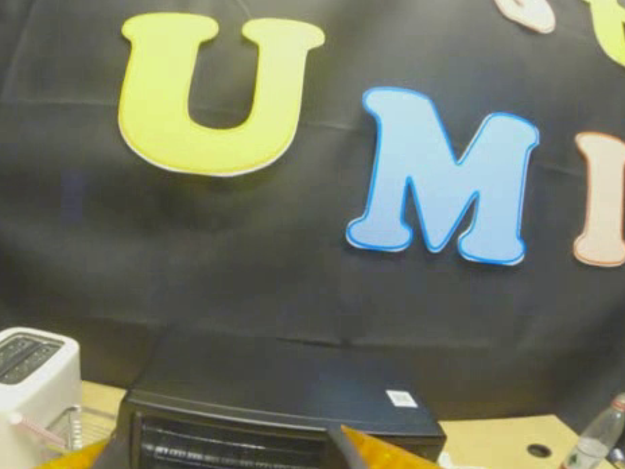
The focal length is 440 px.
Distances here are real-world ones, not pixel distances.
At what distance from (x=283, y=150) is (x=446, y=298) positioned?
1.359 feet

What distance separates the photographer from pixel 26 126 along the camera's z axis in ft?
2.016

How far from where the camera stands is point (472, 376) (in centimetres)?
78.4

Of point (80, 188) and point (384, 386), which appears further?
point (80, 188)

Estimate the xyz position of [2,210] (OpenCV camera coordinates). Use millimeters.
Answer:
(-544, -54, 618)

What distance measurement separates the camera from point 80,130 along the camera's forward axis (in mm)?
635

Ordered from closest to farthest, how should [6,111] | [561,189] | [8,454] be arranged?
1. [8,454]
2. [6,111]
3. [561,189]

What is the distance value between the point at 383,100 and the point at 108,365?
731 millimetres

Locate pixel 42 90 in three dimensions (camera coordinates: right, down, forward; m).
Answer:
(-0.464, -0.302, 0.617)

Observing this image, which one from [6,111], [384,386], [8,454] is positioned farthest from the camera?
[6,111]

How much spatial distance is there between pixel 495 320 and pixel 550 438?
1.046 ft

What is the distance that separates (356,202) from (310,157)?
11.5cm

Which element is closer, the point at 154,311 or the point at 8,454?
the point at 8,454

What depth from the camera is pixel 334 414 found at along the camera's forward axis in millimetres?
415

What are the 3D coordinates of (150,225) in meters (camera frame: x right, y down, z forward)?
(-0.265, -0.018, 0.671)

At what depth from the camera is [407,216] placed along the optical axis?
738 mm

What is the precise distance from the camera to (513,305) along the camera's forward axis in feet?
2.568

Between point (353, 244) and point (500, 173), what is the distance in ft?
1.076

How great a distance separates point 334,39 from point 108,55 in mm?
402

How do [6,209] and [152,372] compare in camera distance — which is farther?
[6,209]

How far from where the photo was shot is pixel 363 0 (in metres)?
0.699

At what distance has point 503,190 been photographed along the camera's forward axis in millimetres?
759

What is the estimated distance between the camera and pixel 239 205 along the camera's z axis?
2.272ft
